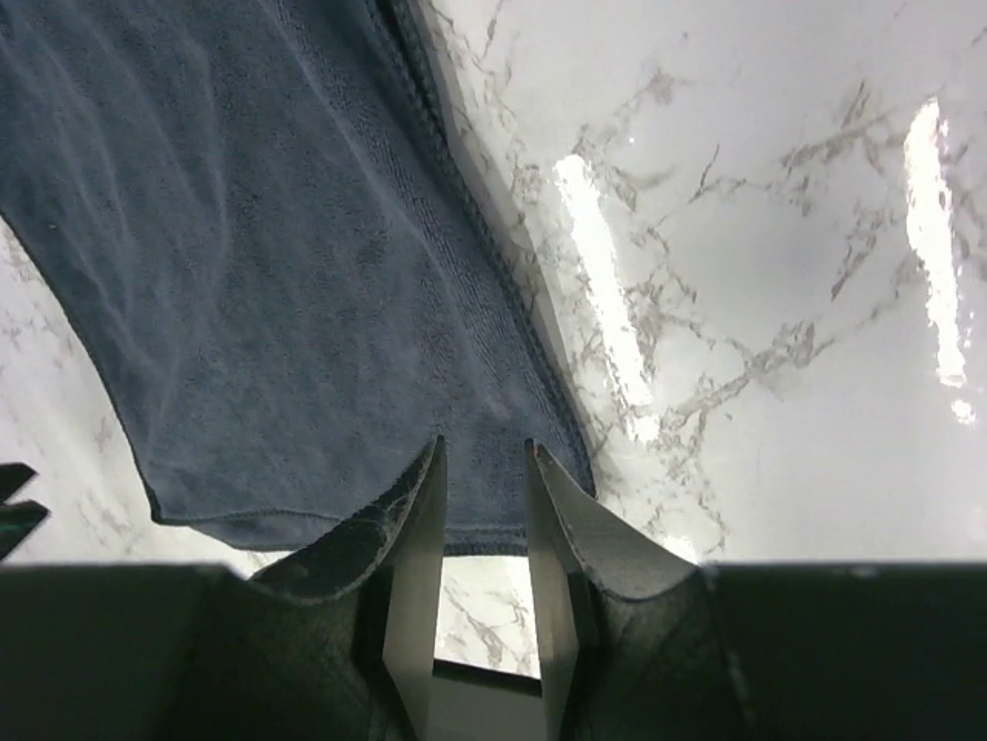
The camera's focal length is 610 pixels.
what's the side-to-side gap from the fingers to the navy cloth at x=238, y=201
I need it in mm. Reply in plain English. My estimate is 100 millimetres to the left.
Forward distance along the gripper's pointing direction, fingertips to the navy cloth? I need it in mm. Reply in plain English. Roughly 132 millimetres.
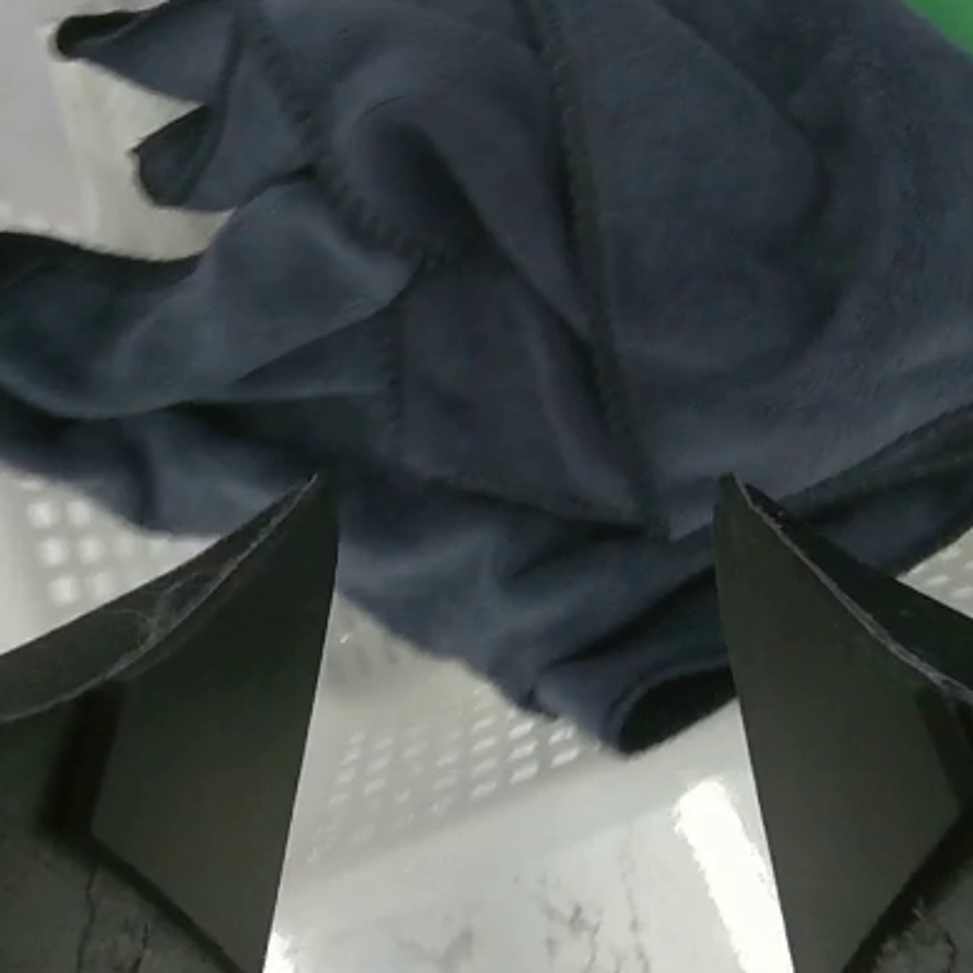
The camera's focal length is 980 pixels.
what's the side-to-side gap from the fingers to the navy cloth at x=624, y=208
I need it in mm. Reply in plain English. My estimate is 22 millimetres to the right.
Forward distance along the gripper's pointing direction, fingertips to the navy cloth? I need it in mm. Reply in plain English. Roughly 79 millimetres.
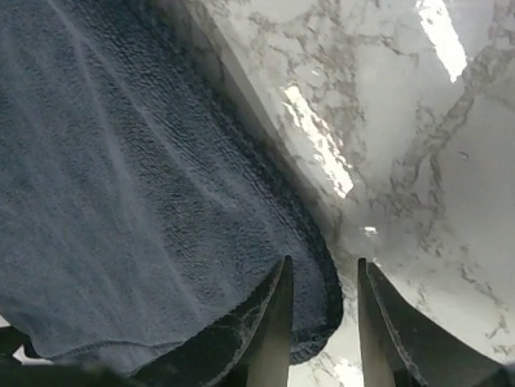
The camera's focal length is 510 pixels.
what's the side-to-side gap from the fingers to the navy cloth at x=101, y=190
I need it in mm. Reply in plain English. My estimate is 91 millimetres to the left.
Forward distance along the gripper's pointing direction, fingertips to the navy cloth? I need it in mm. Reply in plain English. Roughly 57 millimetres.
